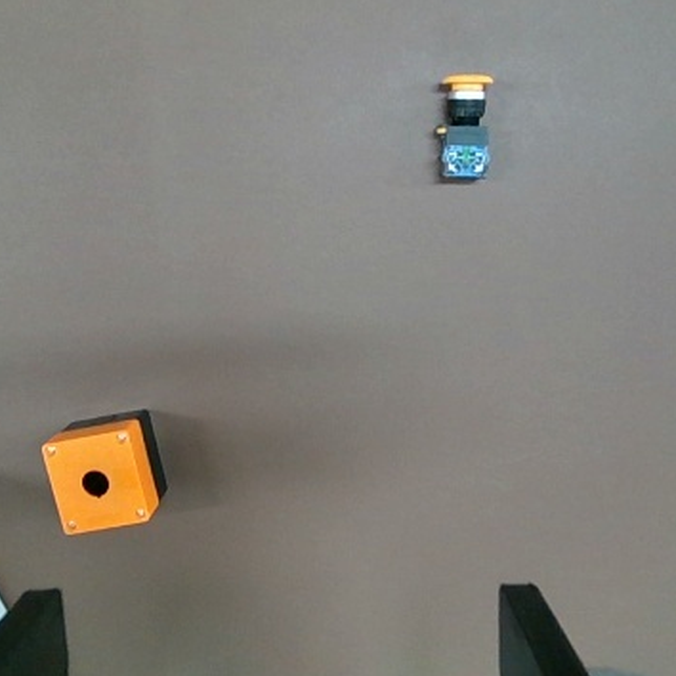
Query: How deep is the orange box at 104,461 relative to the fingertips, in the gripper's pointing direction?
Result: 40.9 centimetres.
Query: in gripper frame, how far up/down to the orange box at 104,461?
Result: 9.0 centimetres down.
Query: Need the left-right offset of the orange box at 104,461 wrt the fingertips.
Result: 16.3 centimetres left.
